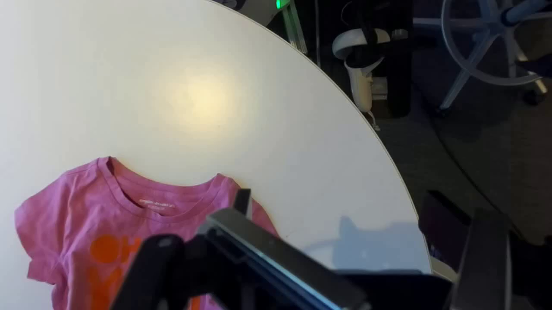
Distance from camera to the shirt near (181, 202): does it exceed 6 in? Format: JSON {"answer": true}
From pixel (99, 215), how far is the shirt near (181, 202), in inches? Format: JSON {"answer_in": 4.1}
How far is it from pixel (465, 94) over to pixel (372, 115), in inches? Format: JSON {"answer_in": 51.5}
Measure pixel (457, 150) to pixel (395, 140), straight line. In inches, please. Format: JSON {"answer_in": 12.7}
Which is nearest the camera out of pixel (457, 150) and pixel (163, 120)? Format: JSON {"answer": "pixel (163, 120)"}
